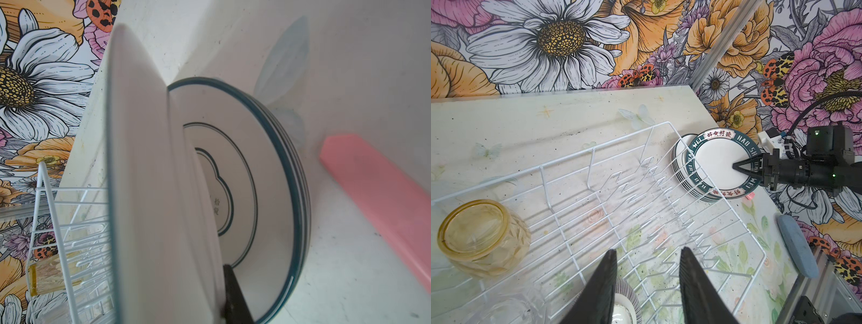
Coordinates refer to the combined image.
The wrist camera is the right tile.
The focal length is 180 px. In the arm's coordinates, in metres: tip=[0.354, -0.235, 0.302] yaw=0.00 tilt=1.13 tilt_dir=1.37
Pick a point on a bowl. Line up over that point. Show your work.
Bowl: pixel (621, 306)
Going straight down, the gripper lands at: (583, 287)
Gap right in the picture ≈ 0.046 m
Gap up in the picture ≈ -0.023 m
Picture right, in the arm's axes = (cos(yaw), sin(yaw)) = (cos(0.00), sin(0.00)) = (1.000, 0.000)
Picture up, in the arm's axes = (-sin(yaw), cos(yaw)) = (0.000, 1.000)
Move = gap right × picture right + gap up × picture up = 0.046 × (1.000, 0.000) + (-0.023) × (0.000, 1.000) = (0.046, -0.023) m
Target = tip + move = (0.354, -0.235) + (0.046, -0.023) = (0.400, -0.258) m
Length of the move = √(0.046² + (-0.023)²) = 0.051 m
Already lined up (within 0.02 m)? 0.051 ≥ 0.02, so no
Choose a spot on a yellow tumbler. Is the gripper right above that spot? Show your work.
Yellow tumbler: pixel (481, 238)
Going straight down, the gripper lands at: (583, 287)
Gap right in the picture ≈ -0.129 m
Gap up in the picture ≈ 0.037 m
Picture right, in the arm's axes = (cos(yaw), sin(yaw)) = (cos(0.00), sin(0.00)) = (1.000, 0.000)
Picture up, in the arm's axes = (-sin(yaw), cos(yaw)) = (0.000, 1.000)
Move = gap right × picture right + gap up × picture up = -0.129 × (1.000, 0.000) + 0.037 × (0.000, 1.000) = (-0.129, 0.037) m
Target = tip + move = (0.354, -0.235) + (-0.129, 0.037) = (0.225, -0.198) m
Length of the move = √((-0.129)² + 0.037²) = 0.134 m
Lined up (within 0.02 m)? 0.134 ≥ 0.02, so no
